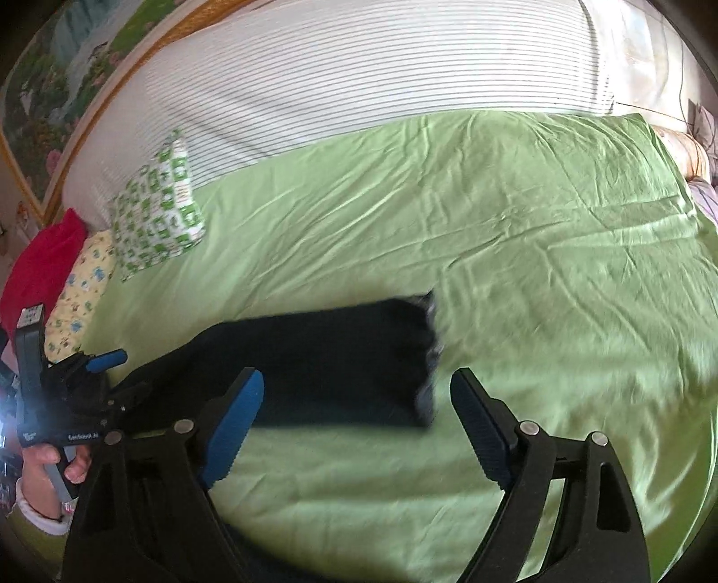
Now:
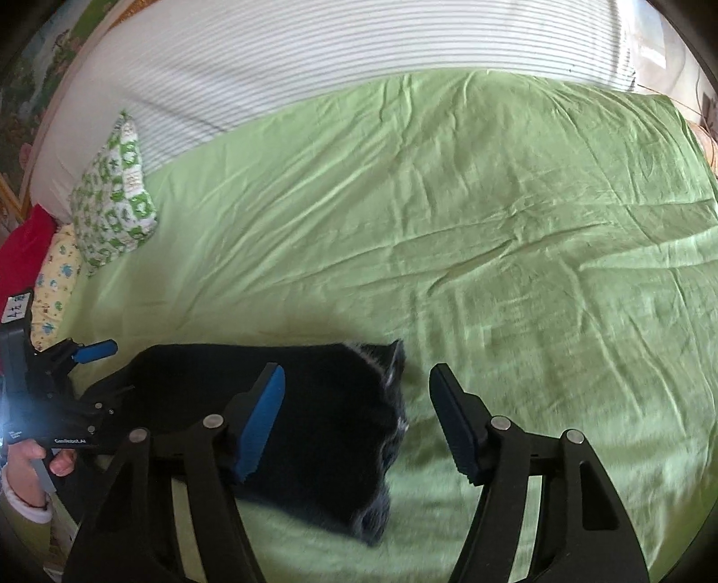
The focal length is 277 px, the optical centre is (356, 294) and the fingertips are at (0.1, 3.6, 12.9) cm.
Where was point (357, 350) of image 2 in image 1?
[406, 299]
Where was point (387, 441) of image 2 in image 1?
[430, 355]
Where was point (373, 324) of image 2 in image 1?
[413, 289]
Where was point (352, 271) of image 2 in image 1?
[395, 259]
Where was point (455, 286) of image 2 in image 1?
[466, 263]
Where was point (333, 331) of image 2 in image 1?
[385, 294]
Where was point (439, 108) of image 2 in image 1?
[449, 144]
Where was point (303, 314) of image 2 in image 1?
[361, 287]
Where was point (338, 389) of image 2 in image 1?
[394, 327]
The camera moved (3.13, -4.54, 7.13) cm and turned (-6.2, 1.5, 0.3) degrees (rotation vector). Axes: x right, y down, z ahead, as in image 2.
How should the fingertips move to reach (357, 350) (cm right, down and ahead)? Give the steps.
Same point in image 1: (406, 299)
Lens distortion: small
Without the rotation = (406, 299) rotated by (6.2, -1.5, -0.3) degrees = (399, 269)
Parallax in y = 269 - 350 = -81 px
Pixels from centre = 269 - 294 = -25 px
Depth = (focal length * move down - pixels from centre * move ahead) / parallax = (277 * (-4.54) - (-25) * 7.13) / (-81) = (-1257.58 - (-178.25)) / (-81) = -1079.33 / (-81) = 13.3 cm
Right of the camera = (x - centre x) * depth / focal length = (357 - 356) * 13.3 / 277 = 0.0 cm
Down from the camera = (y - centre y) * depth / focal length = (350 - 294) * 13.3 / 277 = 2.7 cm
Offset = (right, down, depth) - fingertips = (0.0, 2.7, 13.3) - (0.1, 3.6, 12.9) = (-0.1, -0.9, 0.4) cm
Is that point where the fingertips would close? maybe
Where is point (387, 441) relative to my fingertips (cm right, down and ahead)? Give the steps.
Same point in image 1: (430, 355)
Lens distortion: too large to triangulate
Estimated depth ≈ 11.2 cm
Right of the camera ≈ 1.4 cm
Down from the camera ≈ 6.6 cm
Offset = (right, down, depth) - fingertips = (1.4, 6.6, 11.2) - (0.1, 3.6, 12.9) = (1.3, 3.0, -1.7) cm
Is that point where the fingertips would close? no
